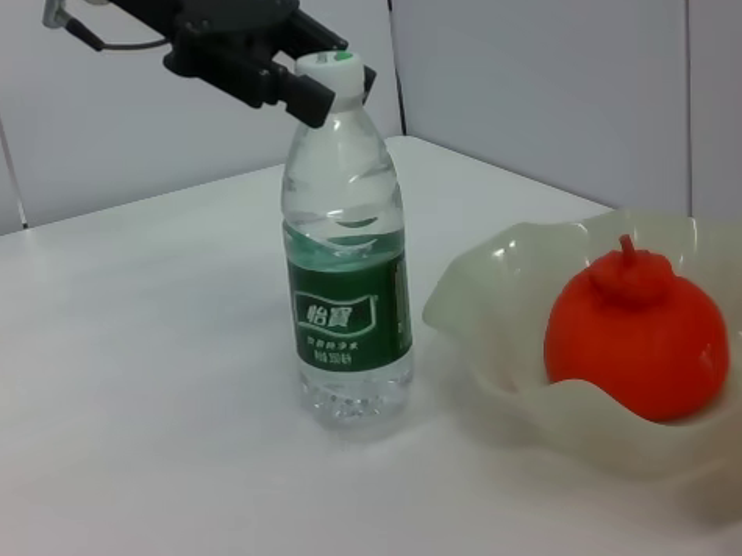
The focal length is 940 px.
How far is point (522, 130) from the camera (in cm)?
80.8
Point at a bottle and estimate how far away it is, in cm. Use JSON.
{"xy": [341, 197], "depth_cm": 45.2}
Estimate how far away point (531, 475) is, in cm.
43.2
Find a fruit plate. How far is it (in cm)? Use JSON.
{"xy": [494, 297], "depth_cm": 52.3}
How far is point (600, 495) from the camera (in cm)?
41.2
